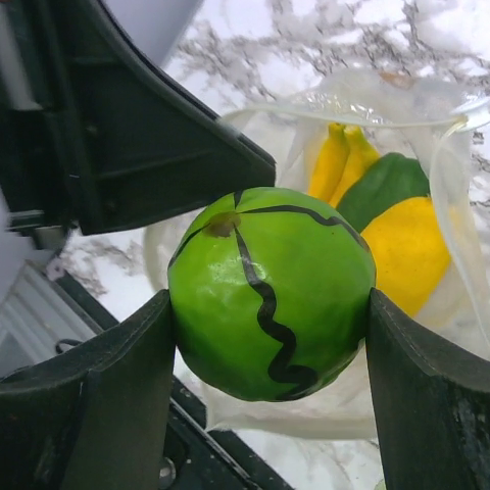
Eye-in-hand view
[request] Is the green melon at (270, 290) less than 5 cm from where the fingers end? Yes or no?
[reply] yes
